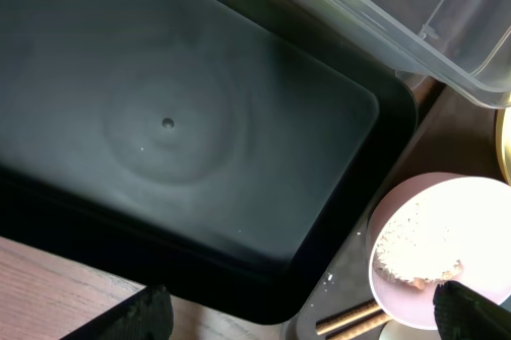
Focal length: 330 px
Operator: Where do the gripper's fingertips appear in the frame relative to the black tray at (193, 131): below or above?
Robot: below
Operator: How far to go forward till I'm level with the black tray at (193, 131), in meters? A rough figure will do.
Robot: 0.14
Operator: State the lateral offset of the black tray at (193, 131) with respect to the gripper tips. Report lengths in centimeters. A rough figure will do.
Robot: 7 to the left
